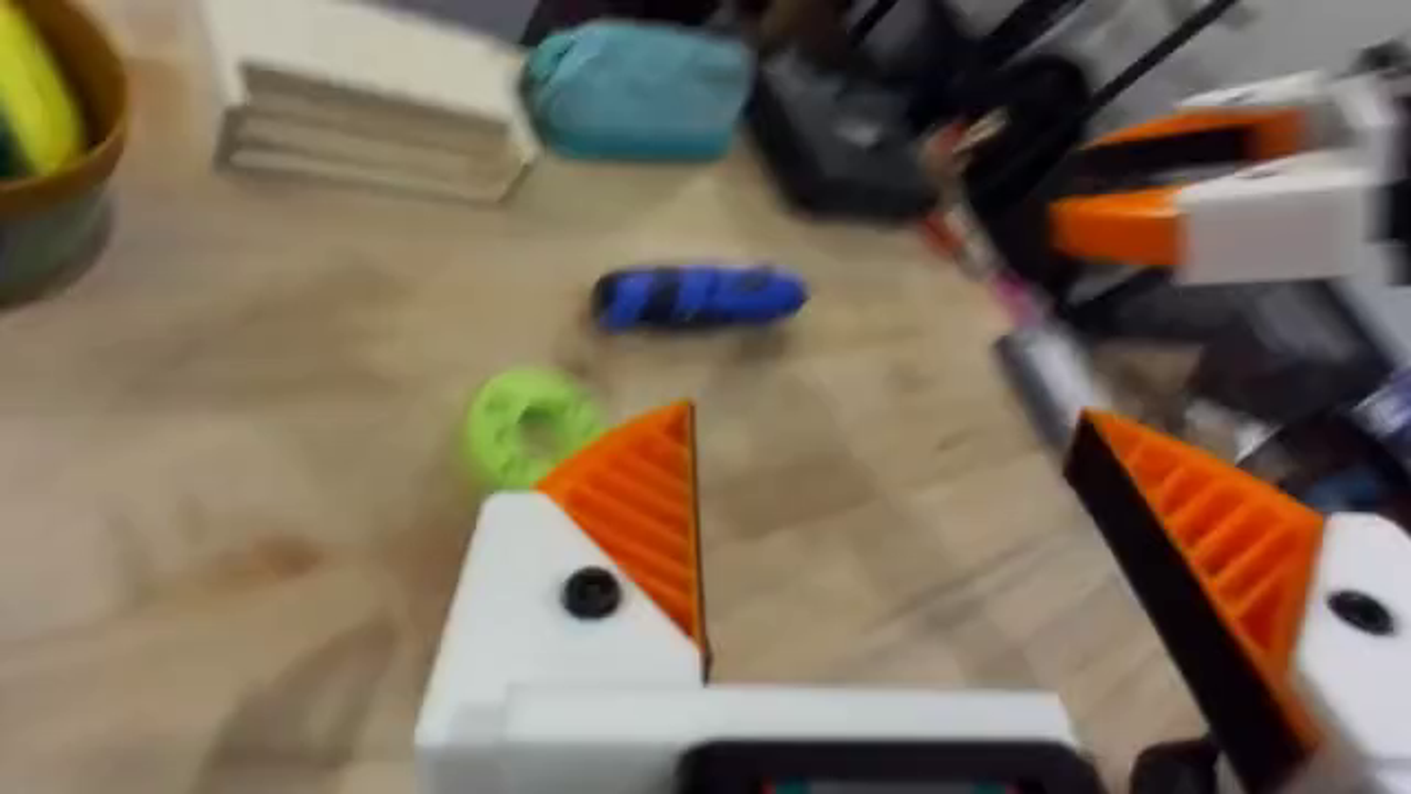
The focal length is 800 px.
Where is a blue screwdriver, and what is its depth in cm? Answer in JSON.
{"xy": [695, 296], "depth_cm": 58.7}
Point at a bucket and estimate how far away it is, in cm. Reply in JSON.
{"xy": [54, 199], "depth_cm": 30.5}
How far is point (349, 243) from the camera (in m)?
0.477
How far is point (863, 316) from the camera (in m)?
0.791
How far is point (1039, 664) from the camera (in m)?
0.679
